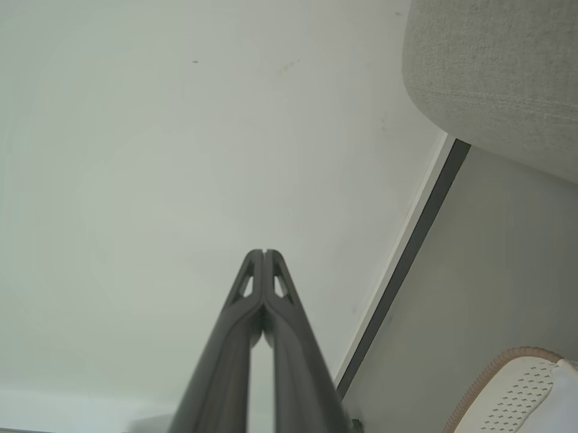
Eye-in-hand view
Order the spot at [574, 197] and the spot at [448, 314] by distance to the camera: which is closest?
The spot at [574, 197].
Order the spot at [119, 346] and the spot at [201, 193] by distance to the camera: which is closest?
The spot at [201, 193].
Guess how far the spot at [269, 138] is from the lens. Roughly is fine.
About 24 in from the camera.
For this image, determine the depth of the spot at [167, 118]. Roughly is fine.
23 in, roughly.
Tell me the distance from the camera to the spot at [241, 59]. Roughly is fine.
Close to 22 in.
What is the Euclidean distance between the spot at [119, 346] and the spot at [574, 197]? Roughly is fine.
Around 42 in, point to point.
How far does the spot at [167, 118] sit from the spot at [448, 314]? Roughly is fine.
Somewhere around 28 in.
